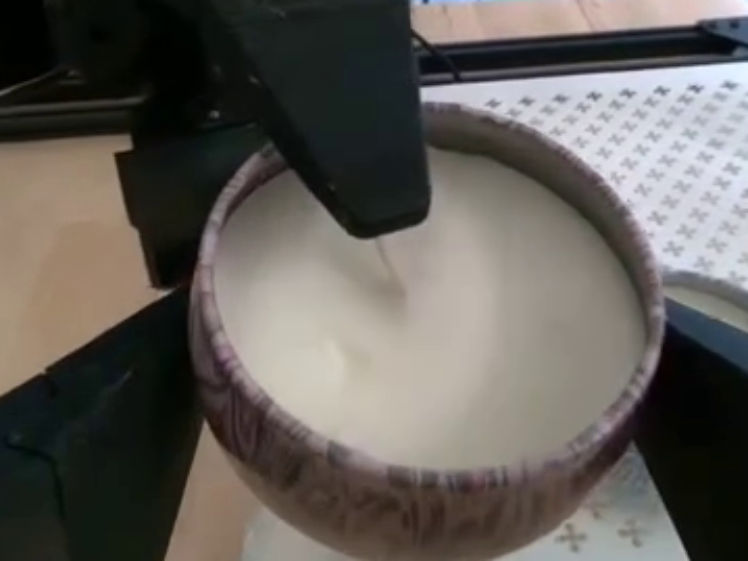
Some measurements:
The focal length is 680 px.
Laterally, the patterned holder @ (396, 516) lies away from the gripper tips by 0.6cm to the left.
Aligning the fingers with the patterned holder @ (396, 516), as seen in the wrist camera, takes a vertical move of 0.2cm down.
